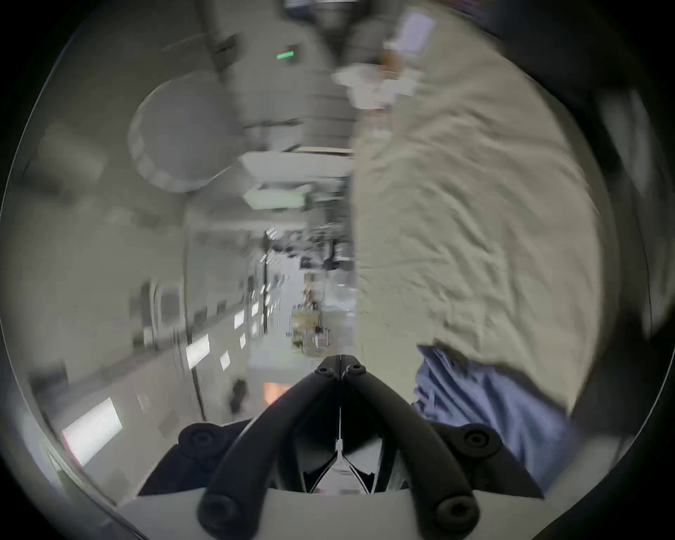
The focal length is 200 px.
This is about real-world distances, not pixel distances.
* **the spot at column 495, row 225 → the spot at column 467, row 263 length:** 0.100 m
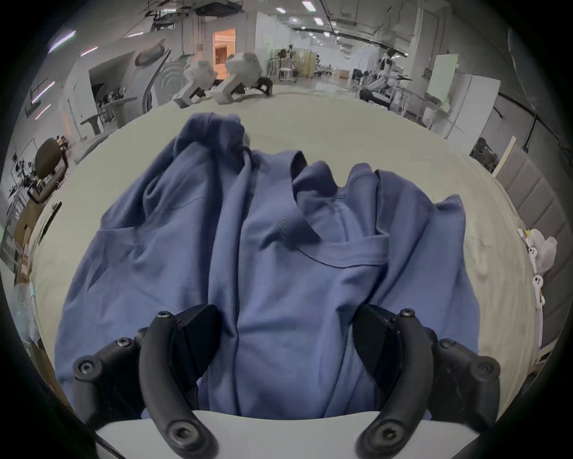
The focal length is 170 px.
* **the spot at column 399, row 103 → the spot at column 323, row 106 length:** 4.526 m
